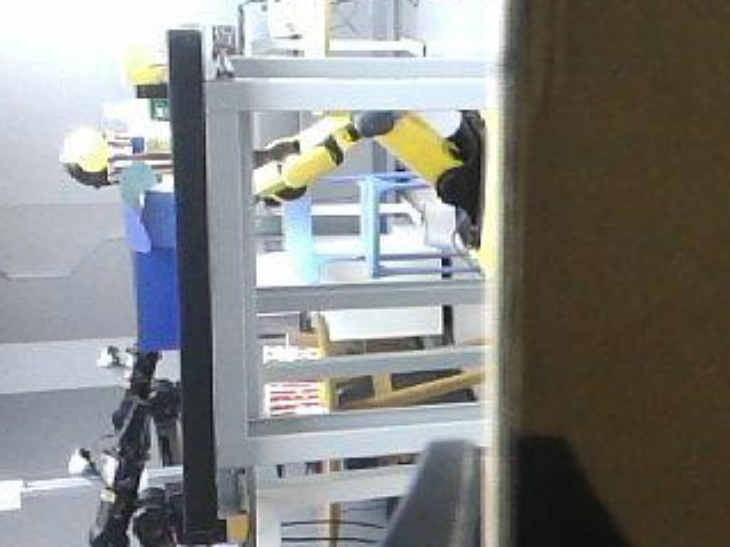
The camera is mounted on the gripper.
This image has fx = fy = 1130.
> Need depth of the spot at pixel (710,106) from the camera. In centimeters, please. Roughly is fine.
12 centimeters
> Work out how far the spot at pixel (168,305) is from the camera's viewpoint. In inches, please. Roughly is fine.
69 inches
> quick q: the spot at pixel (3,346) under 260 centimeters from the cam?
No
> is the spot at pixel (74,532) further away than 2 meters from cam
Yes
